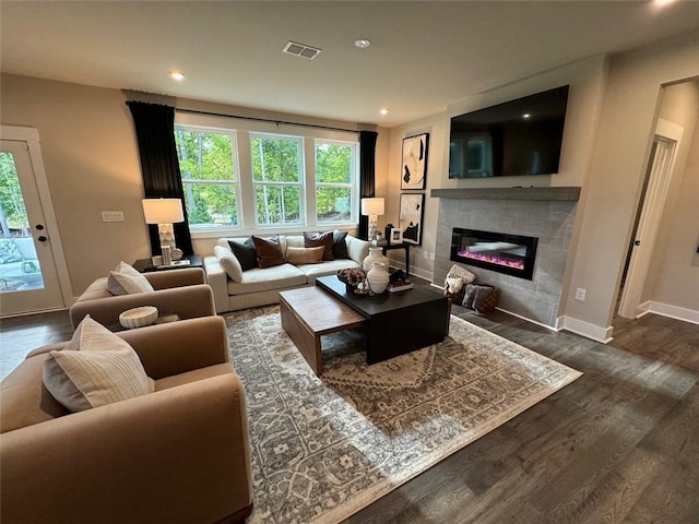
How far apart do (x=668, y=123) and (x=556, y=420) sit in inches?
115

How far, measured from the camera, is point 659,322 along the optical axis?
309 cm

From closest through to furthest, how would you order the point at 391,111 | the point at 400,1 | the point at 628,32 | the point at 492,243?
the point at 400,1, the point at 628,32, the point at 492,243, the point at 391,111

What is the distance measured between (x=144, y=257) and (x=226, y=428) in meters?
3.47

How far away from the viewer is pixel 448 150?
3.95 metres

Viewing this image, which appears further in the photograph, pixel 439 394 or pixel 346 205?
pixel 346 205

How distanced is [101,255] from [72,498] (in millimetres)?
3494

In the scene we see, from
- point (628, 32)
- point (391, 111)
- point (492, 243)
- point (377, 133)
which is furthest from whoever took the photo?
point (377, 133)

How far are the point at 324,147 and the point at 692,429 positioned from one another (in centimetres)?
475

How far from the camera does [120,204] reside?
3.43 meters

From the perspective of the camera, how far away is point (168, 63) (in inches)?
101

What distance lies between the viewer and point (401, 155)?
488 cm

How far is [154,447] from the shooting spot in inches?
35.6

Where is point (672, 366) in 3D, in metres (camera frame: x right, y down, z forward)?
(2.58, 0.83, 2.31)

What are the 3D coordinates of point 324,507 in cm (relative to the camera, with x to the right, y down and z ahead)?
(-11, 107, 127)

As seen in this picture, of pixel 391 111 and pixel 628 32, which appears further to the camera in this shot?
pixel 391 111

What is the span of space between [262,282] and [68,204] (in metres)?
2.29

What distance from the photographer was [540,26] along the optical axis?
1979 millimetres

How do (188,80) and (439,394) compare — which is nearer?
(439,394)

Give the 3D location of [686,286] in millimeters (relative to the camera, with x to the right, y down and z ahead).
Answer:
(3612, 263, 3098)

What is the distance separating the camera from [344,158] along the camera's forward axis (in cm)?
489

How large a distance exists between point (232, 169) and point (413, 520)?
414 centimetres

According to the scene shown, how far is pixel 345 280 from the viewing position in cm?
266
